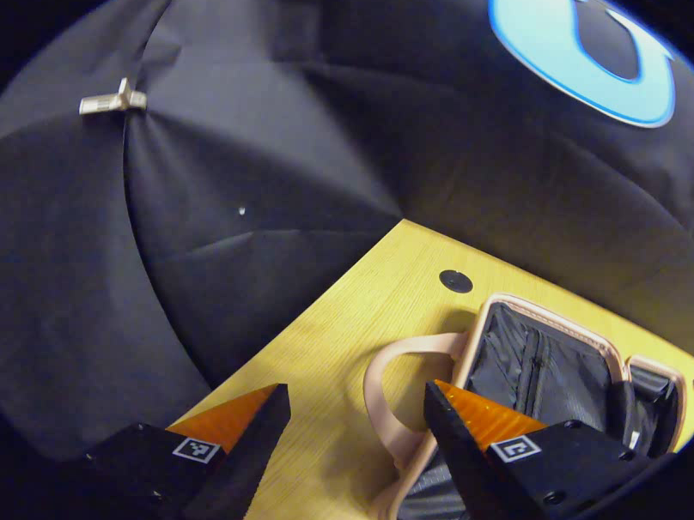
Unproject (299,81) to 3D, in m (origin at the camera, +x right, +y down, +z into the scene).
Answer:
(-0.076, -0.314, 0.336)

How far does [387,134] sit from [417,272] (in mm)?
247

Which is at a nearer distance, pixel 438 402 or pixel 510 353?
pixel 438 402

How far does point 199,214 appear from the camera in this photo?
1.261 ft

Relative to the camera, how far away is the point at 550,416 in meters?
0.166

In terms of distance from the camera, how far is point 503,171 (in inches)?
13.02

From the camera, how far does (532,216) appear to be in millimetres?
359

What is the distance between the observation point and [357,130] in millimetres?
392

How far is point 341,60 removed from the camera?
301 millimetres

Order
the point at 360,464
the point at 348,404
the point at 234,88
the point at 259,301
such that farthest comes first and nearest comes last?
the point at 259,301 → the point at 234,88 → the point at 348,404 → the point at 360,464

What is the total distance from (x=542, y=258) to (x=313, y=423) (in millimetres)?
465

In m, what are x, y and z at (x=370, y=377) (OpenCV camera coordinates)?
(0.019, 0.113, 0.212)

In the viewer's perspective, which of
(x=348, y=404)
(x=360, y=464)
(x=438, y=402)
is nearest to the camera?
(x=438, y=402)

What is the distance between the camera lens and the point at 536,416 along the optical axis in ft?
0.552

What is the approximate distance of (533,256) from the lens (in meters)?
0.417

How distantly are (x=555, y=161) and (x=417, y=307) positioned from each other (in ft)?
0.986

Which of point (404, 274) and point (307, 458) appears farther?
point (404, 274)

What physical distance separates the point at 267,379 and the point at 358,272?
0.214 m

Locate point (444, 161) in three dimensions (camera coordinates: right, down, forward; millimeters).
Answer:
(147, -170, 374)

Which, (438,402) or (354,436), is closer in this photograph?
(438,402)

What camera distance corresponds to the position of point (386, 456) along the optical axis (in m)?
0.180

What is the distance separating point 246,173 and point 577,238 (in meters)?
0.545

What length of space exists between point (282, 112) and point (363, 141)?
14.1 centimetres
